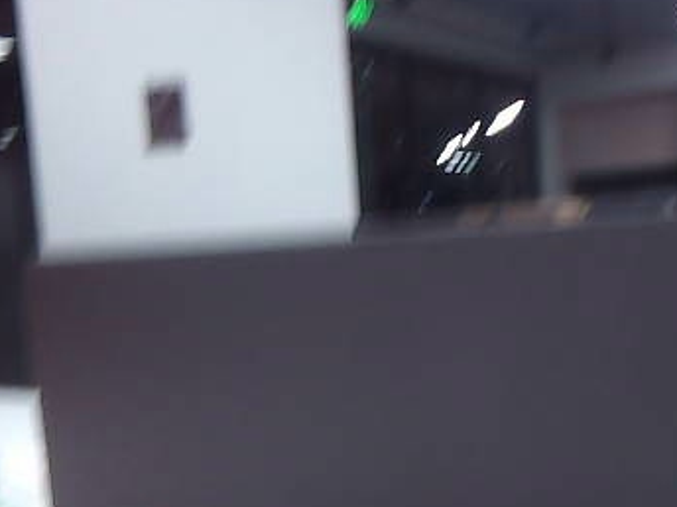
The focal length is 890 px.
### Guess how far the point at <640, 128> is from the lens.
About 5.687 metres

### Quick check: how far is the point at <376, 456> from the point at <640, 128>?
About 5.461 metres

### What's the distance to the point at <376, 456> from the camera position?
About 0.669 metres

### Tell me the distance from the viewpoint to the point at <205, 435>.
About 0.796 metres

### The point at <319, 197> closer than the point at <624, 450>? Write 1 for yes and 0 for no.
0

